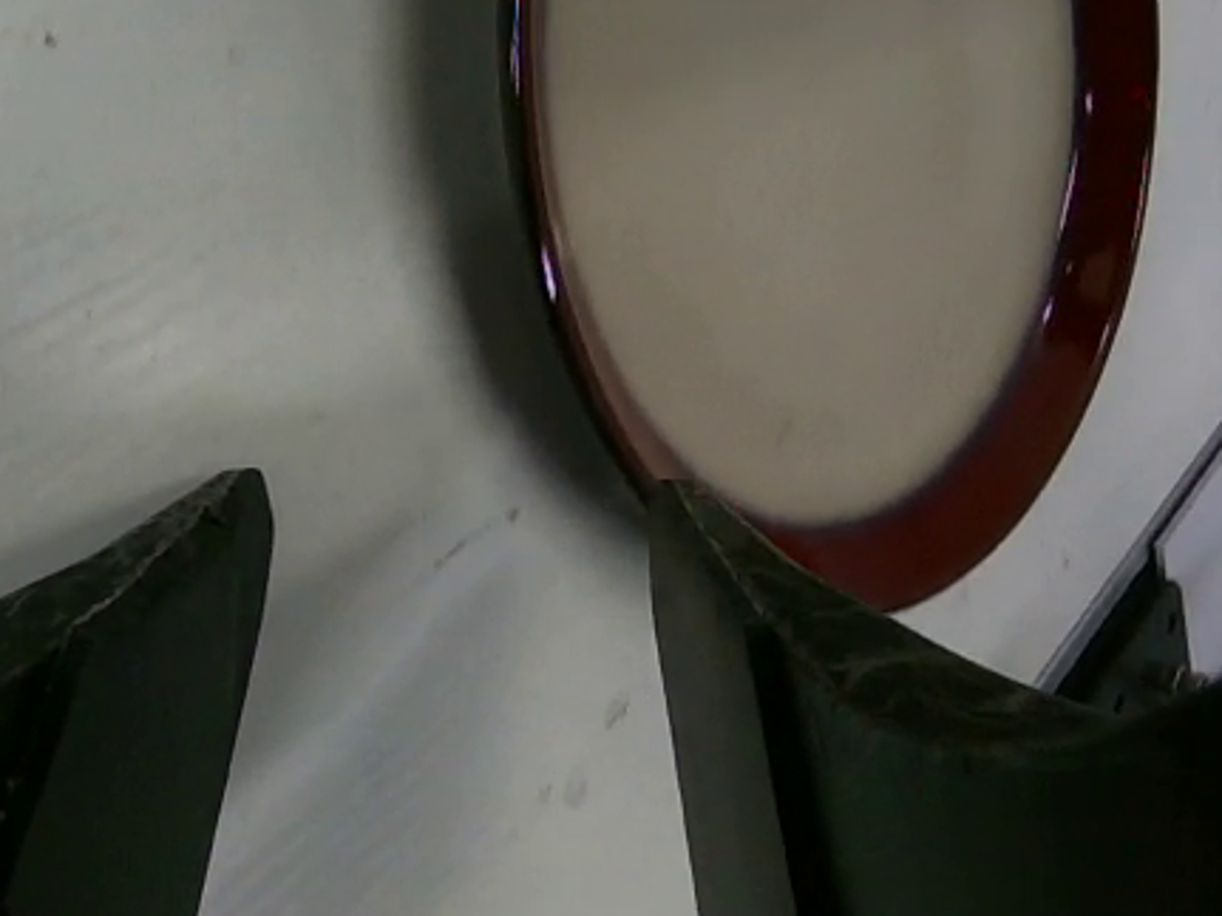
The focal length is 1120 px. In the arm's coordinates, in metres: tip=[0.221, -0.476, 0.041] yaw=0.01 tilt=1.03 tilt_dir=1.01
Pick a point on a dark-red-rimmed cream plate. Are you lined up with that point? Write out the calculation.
Dark-red-rimmed cream plate: pixel (826, 112)
Where the gripper would land if lowered straight down: (369, 483)
Offset right in the image ≈ 0.108 m
Offset up in the image ≈ 0.063 m
Image right, in the arm's axes = (cos(yaw), sin(yaw)) = (cos(0.01), sin(0.01)) = (1.000, 0.010)
Image up, in the arm's axes = (-sin(yaw), cos(yaw)) = (-0.010, 1.000)
Move = offset right × image right + offset up × image up = 0.108 × (1.000, 0.010) + 0.063 × (-0.010, 1.000) = (0.107, 0.064) m
Target = tip + move = (0.221, -0.476) + (0.107, 0.064) = (0.328, -0.412) m
Length of the move = √(0.107² + 0.064²) = 0.125 m
Lined up (within 0.02 m)? 0.125 ≥ 0.02, so no
